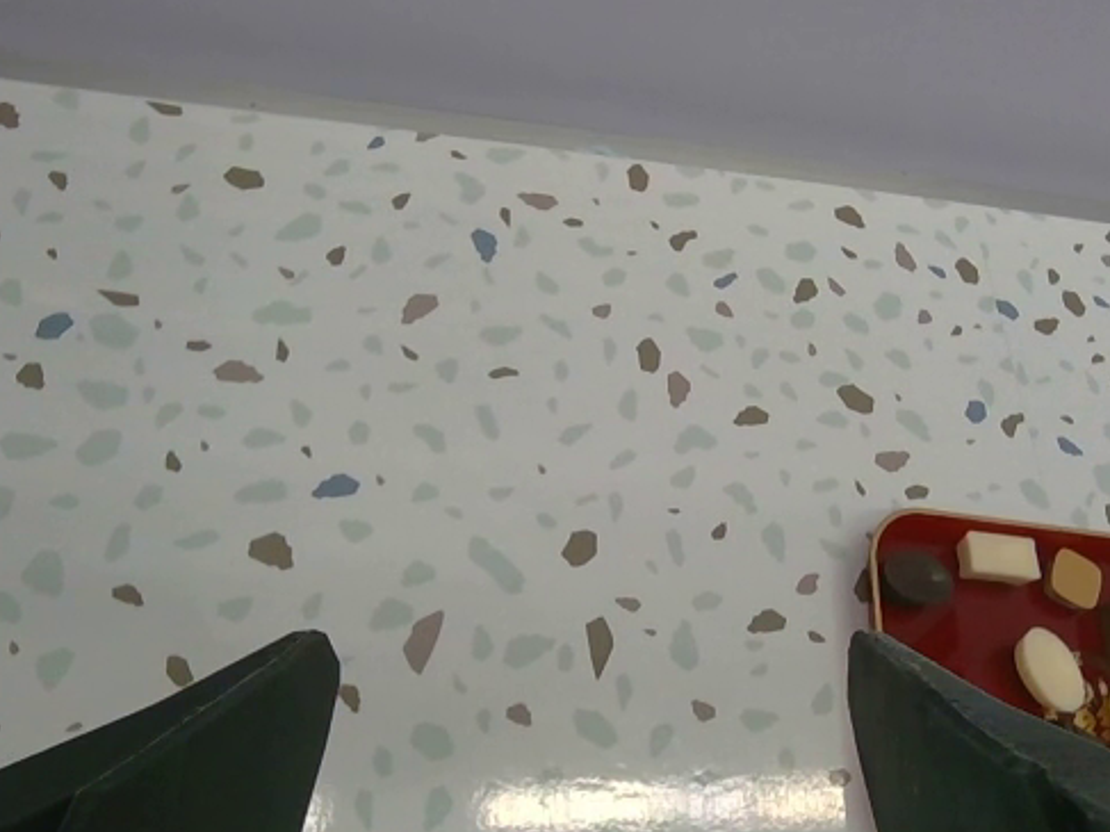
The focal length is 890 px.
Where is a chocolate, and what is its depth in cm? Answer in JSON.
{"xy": [1051, 669], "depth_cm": 40.5}
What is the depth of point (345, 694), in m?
0.352
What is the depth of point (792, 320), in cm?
48.2
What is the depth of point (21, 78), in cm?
44.6
